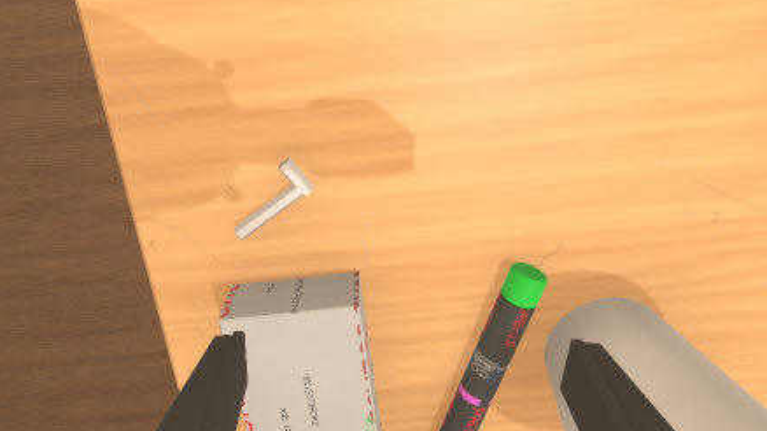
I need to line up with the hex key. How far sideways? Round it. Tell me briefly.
Roughly 4 cm left.
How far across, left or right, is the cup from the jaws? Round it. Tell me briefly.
Probably 9 cm right.
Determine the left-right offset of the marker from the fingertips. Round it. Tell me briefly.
Roughly 4 cm right for the marker.
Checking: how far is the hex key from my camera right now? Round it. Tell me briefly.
About 21 cm.
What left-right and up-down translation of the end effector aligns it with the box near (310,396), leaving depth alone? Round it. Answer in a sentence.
The move is 3 cm left and 9 cm down.
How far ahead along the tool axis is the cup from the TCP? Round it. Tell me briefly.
3 cm from the fingertips.
